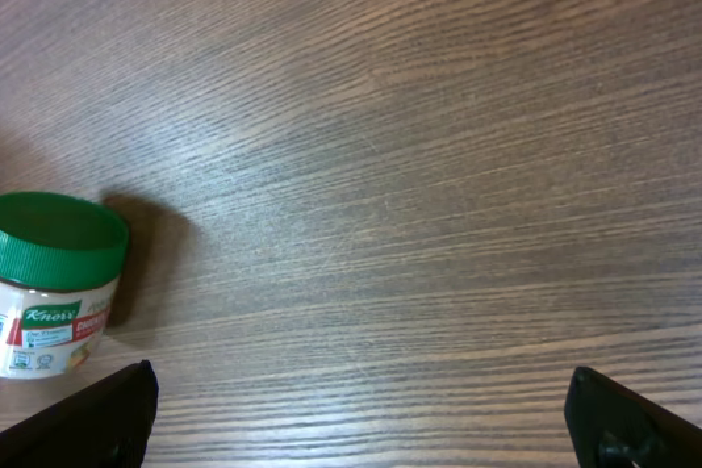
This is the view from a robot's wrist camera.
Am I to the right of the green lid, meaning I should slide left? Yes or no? Yes.
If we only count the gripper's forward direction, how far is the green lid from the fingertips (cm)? 11.0 cm more.
